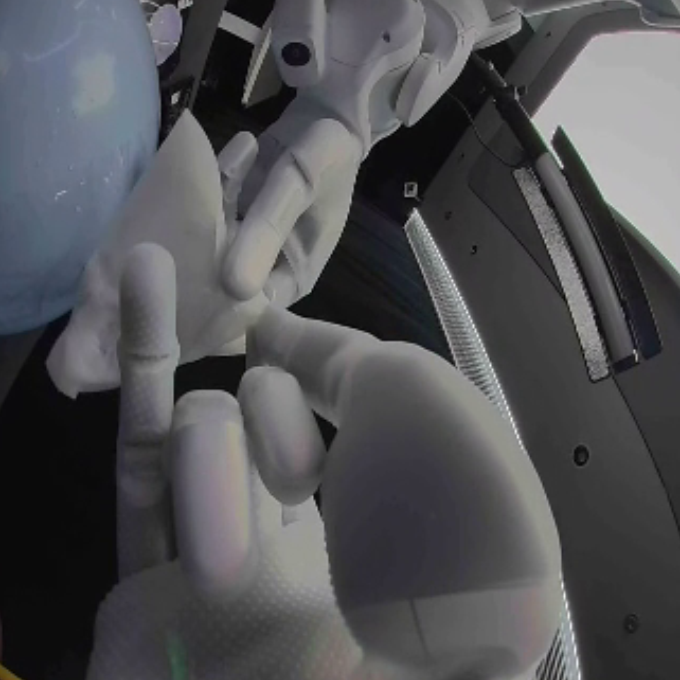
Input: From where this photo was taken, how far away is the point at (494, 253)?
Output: Approximately 172 cm.
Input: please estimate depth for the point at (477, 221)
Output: 195 cm or so.
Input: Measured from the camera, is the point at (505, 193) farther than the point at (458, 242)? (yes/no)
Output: No.
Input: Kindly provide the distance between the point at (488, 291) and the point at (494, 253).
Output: It's about 24 cm.
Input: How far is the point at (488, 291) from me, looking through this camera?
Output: Maybe 168 cm.
